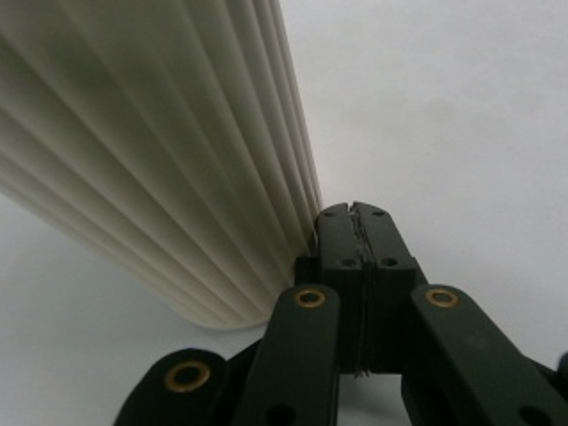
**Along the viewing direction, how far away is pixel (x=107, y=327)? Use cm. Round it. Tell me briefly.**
The camera sees pixel (x=107, y=327) at a depth of 12 cm.

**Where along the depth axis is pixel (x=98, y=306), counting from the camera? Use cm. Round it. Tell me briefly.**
Seen from the camera, pixel (x=98, y=306) lies at a depth of 12 cm.

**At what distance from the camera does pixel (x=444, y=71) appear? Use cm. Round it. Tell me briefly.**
The distance from the camera to pixel (x=444, y=71) is 14 cm.

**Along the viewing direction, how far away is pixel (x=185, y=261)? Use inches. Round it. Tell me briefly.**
The estimated depth of pixel (x=185, y=261) from the camera is 3 in.

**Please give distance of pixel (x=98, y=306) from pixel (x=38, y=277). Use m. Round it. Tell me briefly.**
distance from pixel (x=98, y=306) to pixel (x=38, y=277) is roughly 0.03 m

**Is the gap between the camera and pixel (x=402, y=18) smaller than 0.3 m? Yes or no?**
Yes.

